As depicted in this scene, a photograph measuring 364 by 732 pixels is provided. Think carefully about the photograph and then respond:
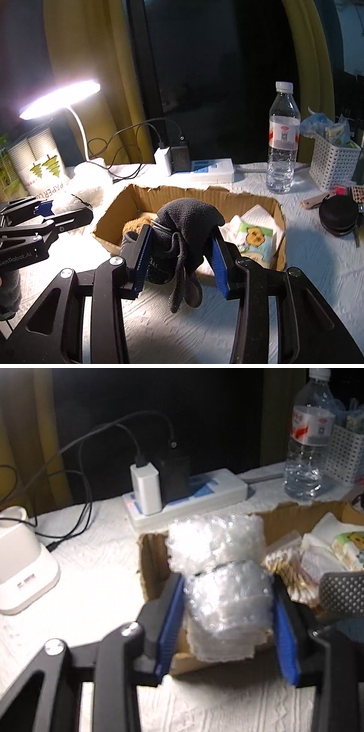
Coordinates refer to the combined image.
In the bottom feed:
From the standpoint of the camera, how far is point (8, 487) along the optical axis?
0.379 metres

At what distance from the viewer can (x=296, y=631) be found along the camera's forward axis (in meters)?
0.077

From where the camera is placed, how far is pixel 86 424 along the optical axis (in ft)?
2.029

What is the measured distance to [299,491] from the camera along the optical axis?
393 millimetres

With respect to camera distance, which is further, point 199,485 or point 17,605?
point 199,485

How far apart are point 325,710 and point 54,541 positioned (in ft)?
1.180

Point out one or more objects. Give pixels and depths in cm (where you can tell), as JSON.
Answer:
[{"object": "cardboard box", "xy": [154, 569]}, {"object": "lit desk lamp", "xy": [13, 564], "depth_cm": 27.3}]

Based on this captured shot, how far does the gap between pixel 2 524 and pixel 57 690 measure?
273mm

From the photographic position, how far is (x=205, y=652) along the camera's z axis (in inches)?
4.27

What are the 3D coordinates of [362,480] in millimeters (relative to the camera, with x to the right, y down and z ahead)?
(355, -130, 414)

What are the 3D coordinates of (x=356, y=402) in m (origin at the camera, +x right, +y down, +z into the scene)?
(0.356, -0.303, 0.385)

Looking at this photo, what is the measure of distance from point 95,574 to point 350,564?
287 millimetres

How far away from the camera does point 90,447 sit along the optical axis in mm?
662

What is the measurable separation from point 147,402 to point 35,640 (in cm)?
69.0

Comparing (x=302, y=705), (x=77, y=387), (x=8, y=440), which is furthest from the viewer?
(x=77, y=387)

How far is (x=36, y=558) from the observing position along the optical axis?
303 millimetres

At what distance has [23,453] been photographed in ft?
1.327
